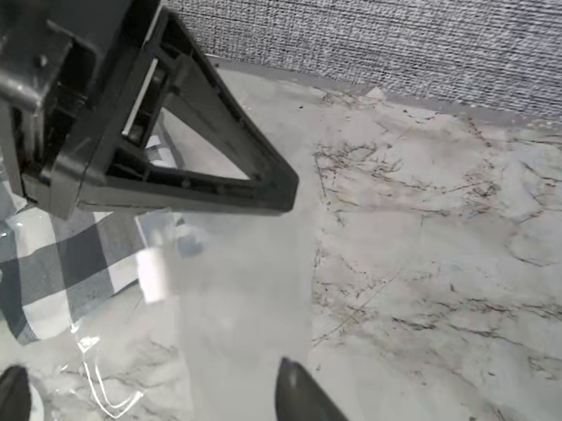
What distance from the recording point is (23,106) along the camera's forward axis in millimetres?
86

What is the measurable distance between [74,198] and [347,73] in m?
0.464

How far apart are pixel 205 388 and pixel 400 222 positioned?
8.89 inches

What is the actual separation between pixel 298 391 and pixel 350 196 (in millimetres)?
345

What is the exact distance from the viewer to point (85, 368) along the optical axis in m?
0.316

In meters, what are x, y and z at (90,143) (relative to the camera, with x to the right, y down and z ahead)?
(-0.055, -0.018, 0.108)

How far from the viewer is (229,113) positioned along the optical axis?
14.8cm

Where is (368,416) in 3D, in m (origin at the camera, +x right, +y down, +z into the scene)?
(0.055, 0.136, 0.344)

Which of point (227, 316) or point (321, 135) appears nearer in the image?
point (227, 316)

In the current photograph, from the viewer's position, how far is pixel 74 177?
0.351 feet

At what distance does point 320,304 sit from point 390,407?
7.9 centimetres

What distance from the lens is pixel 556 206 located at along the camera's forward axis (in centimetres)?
46.0

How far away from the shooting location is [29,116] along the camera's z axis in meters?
0.090

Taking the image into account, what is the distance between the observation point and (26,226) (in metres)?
0.324

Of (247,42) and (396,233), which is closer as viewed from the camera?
(396,233)

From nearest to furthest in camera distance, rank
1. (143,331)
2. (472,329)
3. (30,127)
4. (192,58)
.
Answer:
(30,127)
(192,58)
(143,331)
(472,329)

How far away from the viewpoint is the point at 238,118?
0.150 metres

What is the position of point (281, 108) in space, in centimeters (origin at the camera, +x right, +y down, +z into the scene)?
(-0.2, -11.1, 48.2)

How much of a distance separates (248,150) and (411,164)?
0.340 meters

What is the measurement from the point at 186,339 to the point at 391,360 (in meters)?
0.158

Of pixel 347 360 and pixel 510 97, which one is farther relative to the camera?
pixel 510 97

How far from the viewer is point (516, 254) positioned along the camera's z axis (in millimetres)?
430

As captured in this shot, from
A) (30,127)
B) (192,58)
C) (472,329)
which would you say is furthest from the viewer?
(472,329)
